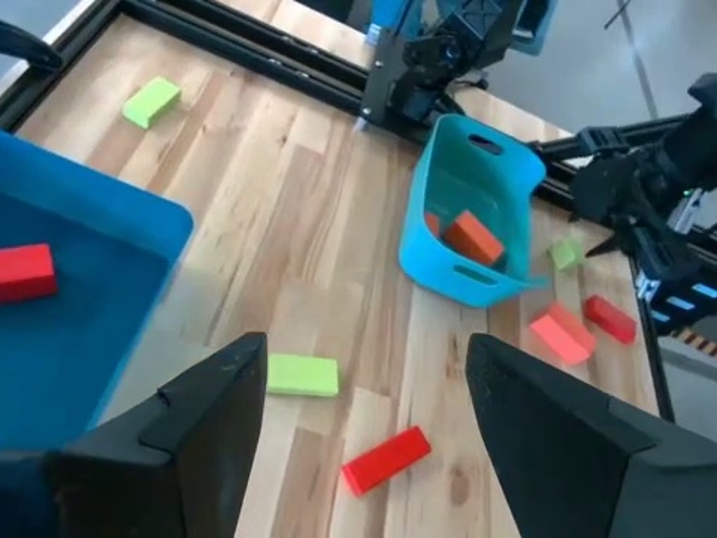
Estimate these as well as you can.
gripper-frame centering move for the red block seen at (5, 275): left 242 mm, down 62 mm
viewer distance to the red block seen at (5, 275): 339 mm
